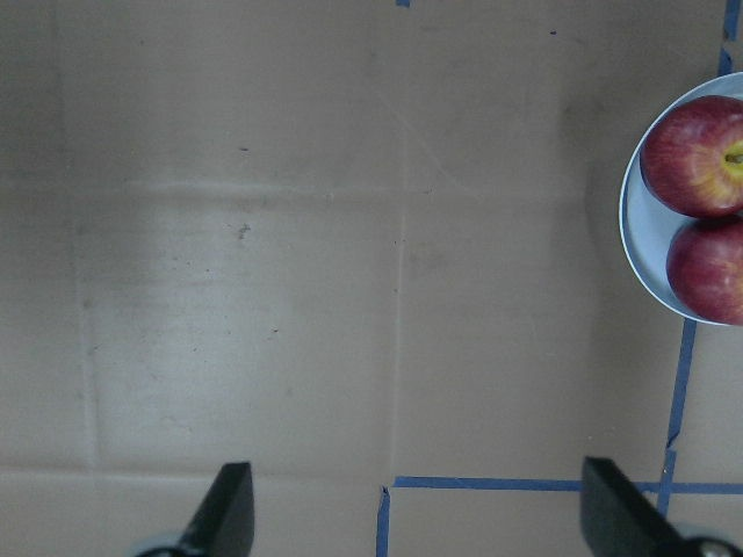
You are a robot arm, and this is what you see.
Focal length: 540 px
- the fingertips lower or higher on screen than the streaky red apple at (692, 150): Lower.
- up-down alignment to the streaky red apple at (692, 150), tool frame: Up 11.9 centimeters.
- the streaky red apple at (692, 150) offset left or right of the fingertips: Right 18.1 centimeters.
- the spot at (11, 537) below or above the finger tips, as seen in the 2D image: Below.
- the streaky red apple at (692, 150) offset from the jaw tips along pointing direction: 18.3 centimeters.
